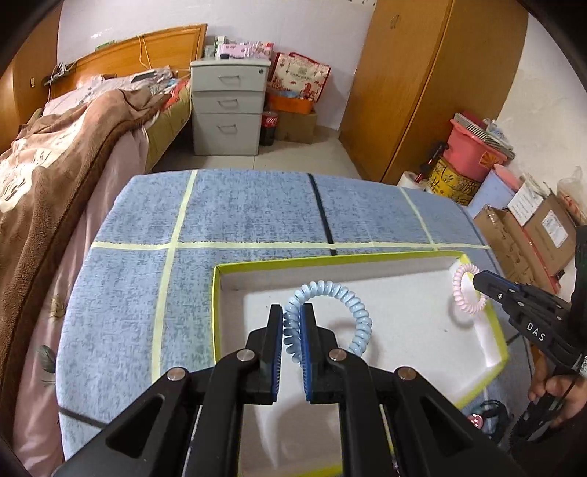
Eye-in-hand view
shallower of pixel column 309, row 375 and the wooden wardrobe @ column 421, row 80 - pixel column 309, row 375
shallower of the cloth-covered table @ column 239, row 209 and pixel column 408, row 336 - pixel column 408, row 336
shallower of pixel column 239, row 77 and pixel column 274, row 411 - pixel column 274, row 411
